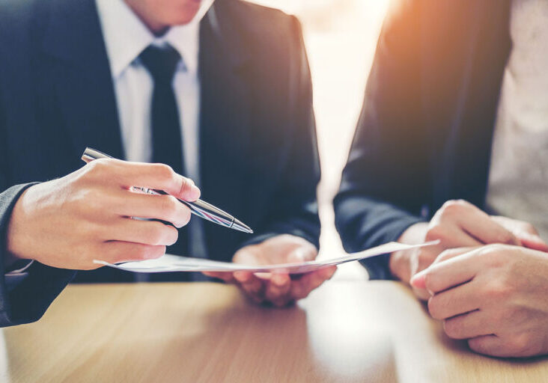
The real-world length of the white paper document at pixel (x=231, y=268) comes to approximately 0.262 m.
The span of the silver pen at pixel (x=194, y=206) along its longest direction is 0.144 m.
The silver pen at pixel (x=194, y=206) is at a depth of 0.454 m.
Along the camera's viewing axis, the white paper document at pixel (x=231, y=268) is 0.449 m out.
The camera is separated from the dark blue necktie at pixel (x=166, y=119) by 0.664 m.
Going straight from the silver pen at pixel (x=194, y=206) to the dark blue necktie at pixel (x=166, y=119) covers 0.238 m.
